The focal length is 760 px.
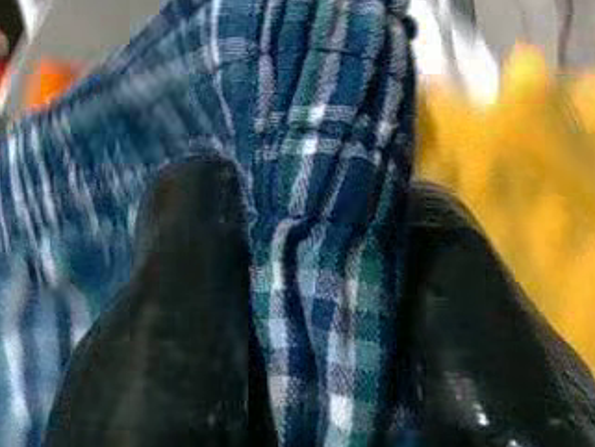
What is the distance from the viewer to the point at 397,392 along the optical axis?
67mm

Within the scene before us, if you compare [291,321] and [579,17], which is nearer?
[291,321]

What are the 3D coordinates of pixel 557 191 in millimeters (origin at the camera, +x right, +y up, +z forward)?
(61, 8, 182)

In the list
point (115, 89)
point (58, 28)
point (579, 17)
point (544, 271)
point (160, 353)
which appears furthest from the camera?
point (579, 17)

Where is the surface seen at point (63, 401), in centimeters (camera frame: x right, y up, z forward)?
(-1.9, -1.4, 6.1)

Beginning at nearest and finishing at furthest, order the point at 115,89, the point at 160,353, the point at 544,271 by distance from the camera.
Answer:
the point at 160,353
the point at 115,89
the point at 544,271

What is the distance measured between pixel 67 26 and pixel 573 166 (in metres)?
0.576

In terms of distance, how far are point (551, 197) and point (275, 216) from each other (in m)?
0.126

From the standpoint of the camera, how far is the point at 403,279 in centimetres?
7.2

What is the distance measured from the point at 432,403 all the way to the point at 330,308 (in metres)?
0.011

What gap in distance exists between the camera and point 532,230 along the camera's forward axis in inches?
6.93

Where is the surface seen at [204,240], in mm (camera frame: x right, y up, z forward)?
(-9, -1, 69)

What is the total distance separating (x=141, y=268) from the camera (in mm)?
68

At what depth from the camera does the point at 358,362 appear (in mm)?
66

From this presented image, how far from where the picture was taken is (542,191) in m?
0.182

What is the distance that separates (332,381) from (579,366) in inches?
0.87

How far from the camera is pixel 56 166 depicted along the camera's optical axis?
0.132m

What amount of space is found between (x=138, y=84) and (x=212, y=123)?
0.083 ft

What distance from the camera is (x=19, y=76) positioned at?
63.5 centimetres

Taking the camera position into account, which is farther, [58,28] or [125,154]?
[58,28]

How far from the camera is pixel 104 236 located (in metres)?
0.125

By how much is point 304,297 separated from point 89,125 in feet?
0.239
